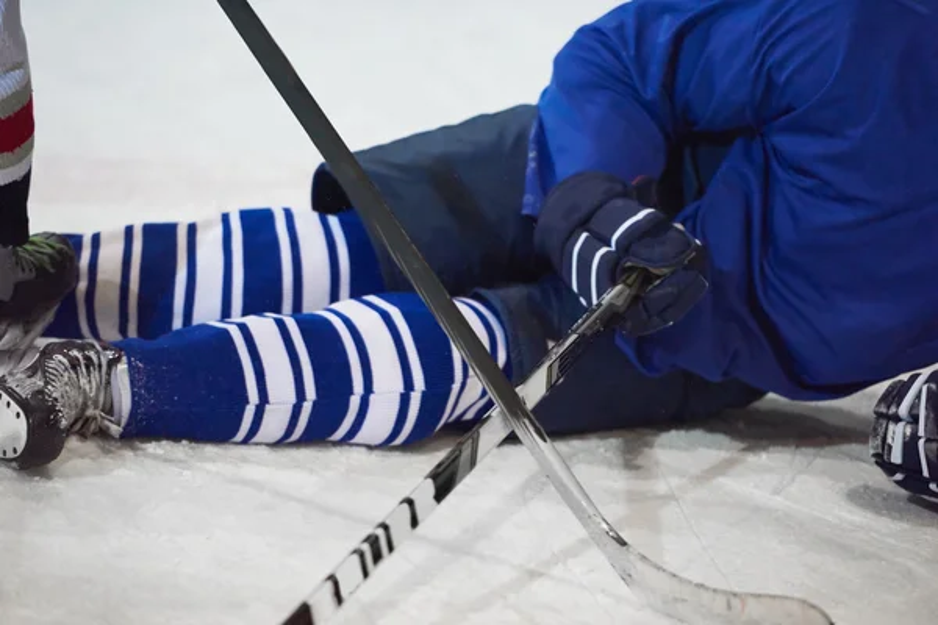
<question>Give your best guess for how wide the blue and white striped sock at column 311, row 375 is.</question>
<answer>About 0.15 m.</answer>
<question>Find the distance between the navy blue hockey glove at column 619, row 247 and the blue and white striped sock at column 311, row 375.</question>
<answer>Approximately 0.40 m.</answer>
